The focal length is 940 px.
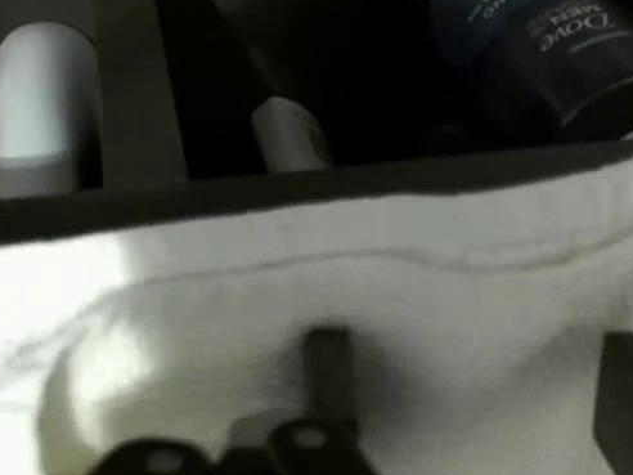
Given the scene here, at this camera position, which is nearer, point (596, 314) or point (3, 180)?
point (596, 314)

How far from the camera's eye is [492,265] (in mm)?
153

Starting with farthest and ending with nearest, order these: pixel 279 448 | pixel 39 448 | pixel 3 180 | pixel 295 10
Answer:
pixel 295 10, pixel 3 180, pixel 39 448, pixel 279 448

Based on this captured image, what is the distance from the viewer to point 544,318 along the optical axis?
15.7cm

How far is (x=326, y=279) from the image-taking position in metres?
0.148

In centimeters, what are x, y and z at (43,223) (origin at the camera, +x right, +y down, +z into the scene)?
(-5.2, -0.3, 17.9)

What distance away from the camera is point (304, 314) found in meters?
0.150

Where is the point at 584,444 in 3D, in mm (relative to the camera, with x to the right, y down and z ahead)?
(49, 38, 171)

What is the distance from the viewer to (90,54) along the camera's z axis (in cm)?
41.7

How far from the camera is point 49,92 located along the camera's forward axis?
0.365m

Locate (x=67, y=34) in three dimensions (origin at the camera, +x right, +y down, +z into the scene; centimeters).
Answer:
(-10.9, -8.9, 41.9)

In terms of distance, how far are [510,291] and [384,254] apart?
22 millimetres

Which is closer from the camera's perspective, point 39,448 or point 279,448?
point 279,448

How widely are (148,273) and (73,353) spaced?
0.017m

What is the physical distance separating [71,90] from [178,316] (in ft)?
0.820

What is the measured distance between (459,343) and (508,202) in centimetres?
2.4

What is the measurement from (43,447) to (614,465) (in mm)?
95

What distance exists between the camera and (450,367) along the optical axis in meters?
0.156

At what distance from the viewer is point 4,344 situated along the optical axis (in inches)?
5.79

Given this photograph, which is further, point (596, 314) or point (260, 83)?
point (260, 83)

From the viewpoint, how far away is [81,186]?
319 mm

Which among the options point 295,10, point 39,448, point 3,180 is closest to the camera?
point 39,448

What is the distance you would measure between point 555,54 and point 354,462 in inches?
9.35
